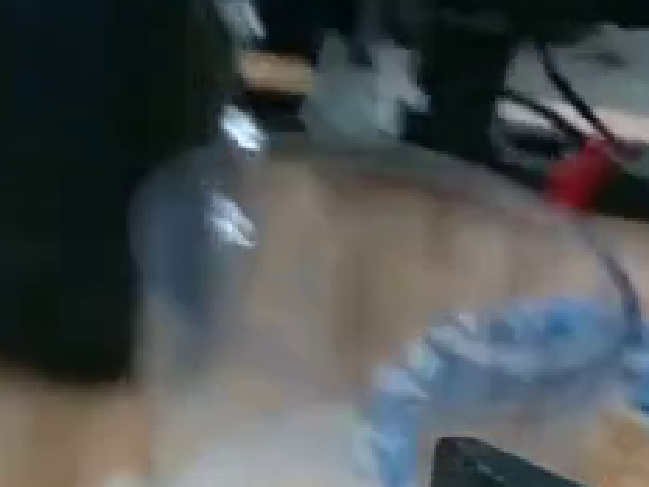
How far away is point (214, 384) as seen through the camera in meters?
0.142

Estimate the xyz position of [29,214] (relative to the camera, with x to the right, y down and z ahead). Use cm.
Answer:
(-10.4, -1.1, 30.9)

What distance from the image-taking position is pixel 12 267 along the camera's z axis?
317 mm

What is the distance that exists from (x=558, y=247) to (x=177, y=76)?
0.162 m

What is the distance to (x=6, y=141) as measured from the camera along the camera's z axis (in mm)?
297

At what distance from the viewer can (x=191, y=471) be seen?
0.521 feet

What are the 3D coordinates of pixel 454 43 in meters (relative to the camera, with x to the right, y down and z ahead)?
(0.066, -0.108, 0.532)

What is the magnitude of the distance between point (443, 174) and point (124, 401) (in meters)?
0.186

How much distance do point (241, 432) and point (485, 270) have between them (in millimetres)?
74

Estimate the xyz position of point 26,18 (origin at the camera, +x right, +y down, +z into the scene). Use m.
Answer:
(-0.094, -0.072, 0.280)

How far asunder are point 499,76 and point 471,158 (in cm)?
4.8

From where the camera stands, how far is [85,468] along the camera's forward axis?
0.304 metres

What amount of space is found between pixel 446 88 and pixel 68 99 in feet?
0.958

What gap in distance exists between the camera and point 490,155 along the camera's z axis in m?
0.567

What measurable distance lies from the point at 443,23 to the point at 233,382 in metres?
0.409

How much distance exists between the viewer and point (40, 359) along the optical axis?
33.7 centimetres

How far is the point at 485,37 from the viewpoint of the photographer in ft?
1.731

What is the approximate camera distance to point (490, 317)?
0.197 meters
